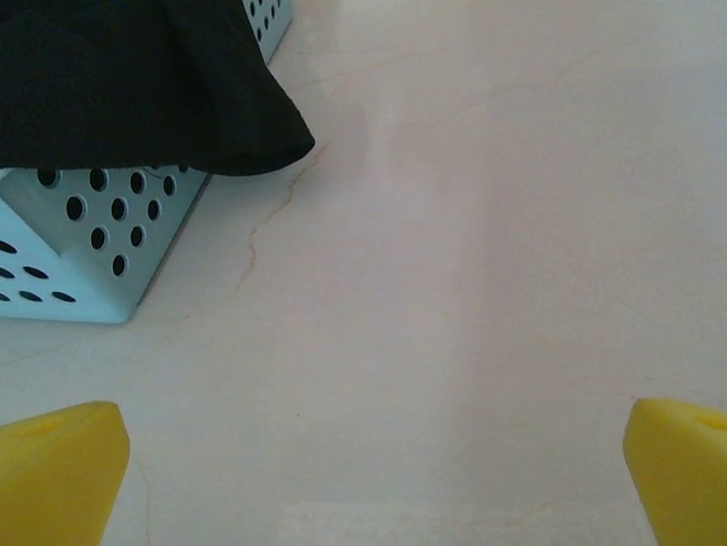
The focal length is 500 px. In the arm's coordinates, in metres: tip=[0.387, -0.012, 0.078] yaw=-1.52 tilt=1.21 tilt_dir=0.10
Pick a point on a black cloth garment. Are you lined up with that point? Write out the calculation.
Black cloth garment: pixel (100, 52)
Where the gripper would land if lowered vertically: (404, 519)
Gap right in the image ≈ -0.085 m
Gap up in the image ≈ 0.117 m
Image right, in the arm's axes = (cos(yaw), sin(yaw)) = (cos(-1.52), sin(-1.52)) = (0.051, -0.999)
Image up, in the arm's axes = (-sin(yaw), cos(yaw)) = (0.999, 0.051)
Move = gap right · image right + gap up · image up = -0.085 · (0.051, -0.999) + 0.117 · (0.999, 0.051) = (0.113, 0.091) m
Goal = tip + move = (0.387, -0.012) + (0.113, 0.091) = (0.500, 0.079) m
Distance to move = √(0.113² + 0.091²) = 0.145 m
Lined up (within 0.02 m)? 0.145 ≥ 0.02, so no
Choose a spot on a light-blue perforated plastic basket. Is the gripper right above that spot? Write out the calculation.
Light-blue perforated plastic basket: pixel (100, 254)
Where the gripper would land if lowered vertically: (404, 519)
Gap right in the image ≈ -0.102 m
Gap up in the image ≈ 0.080 m
Image right, in the arm's axes = (cos(yaw), sin(yaw)) = (cos(-1.52), sin(-1.52)) = (0.051, -0.999)
Image up, in the arm's axes = (-sin(yaw), cos(yaw)) = (0.999, 0.051)
Move = gap right · image right + gap up · image up = -0.102 · (0.051, -0.999) + 0.080 · (0.999, 0.051) = (0.075, 0.106) m
Goal = tip + move = (0.387, -0.012) + (0.075, 0.106) = (0.462, 0.094) m
Distance to move = √(0.075² + 0.106²) = 0.130 m
Lined up (within 0.02 m)? 0.130 ≥ 0.02, so no
